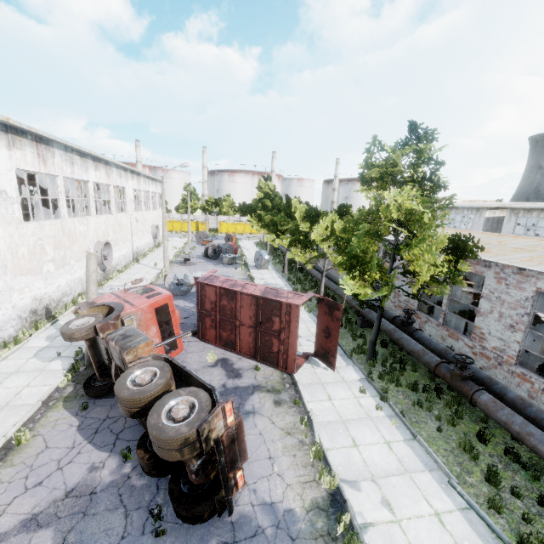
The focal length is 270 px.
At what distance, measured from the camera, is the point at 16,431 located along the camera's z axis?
748cm

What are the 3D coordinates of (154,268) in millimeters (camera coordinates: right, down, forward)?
(-12207, -397, 28203)

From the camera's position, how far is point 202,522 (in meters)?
5.95

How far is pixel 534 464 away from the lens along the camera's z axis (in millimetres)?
7797

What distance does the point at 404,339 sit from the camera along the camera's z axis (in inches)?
488

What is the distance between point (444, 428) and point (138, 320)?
440 inches

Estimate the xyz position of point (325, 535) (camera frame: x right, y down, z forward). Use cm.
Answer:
(115, 568, 587)

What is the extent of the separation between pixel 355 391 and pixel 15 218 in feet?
56.9

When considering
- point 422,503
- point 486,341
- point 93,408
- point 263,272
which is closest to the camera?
point 422,503

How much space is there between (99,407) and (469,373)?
41.7 feet

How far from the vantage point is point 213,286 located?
1273 cm

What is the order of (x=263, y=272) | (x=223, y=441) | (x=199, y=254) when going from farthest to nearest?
(x=199, y=254)
(x=263, y=272)
(x=223, y=441)

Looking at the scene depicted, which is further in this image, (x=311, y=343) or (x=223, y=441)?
(x=311, y=343)

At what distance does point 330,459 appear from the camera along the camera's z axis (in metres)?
7.65

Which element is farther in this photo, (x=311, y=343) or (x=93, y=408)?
(x=311, y=343)

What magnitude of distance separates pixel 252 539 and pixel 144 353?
196 inches

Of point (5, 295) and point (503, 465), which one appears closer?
point (503, 465)

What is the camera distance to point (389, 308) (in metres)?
18.9

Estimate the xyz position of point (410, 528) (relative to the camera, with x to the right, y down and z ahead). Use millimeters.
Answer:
(3085, 5723, 6074)

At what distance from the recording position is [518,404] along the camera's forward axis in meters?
8.54

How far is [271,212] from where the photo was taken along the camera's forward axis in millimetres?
26562

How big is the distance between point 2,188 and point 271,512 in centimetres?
1648

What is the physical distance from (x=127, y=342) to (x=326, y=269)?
45.2 ft
